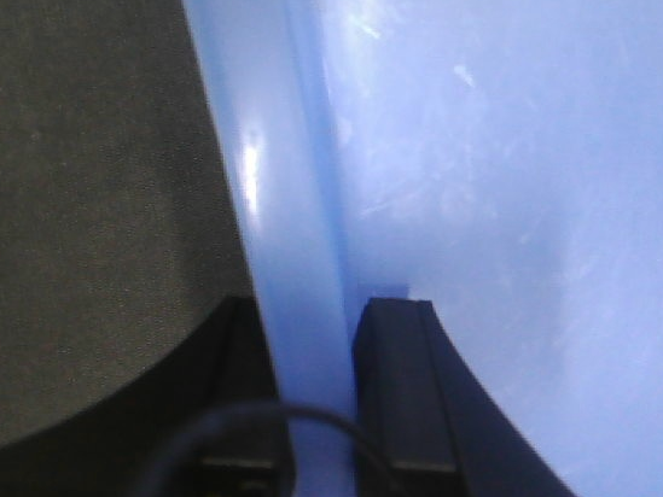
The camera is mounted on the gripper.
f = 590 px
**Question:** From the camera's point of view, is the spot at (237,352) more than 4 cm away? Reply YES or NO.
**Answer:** YES.

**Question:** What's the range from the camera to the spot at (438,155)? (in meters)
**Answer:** 0.127 m.

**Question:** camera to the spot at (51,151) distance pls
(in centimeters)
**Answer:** 24.9 cm.

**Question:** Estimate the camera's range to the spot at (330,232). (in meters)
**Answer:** 0.116 m.

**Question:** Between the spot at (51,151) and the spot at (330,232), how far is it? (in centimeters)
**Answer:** 18.2 cm.

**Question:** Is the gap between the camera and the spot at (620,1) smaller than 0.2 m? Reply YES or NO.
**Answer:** YES.

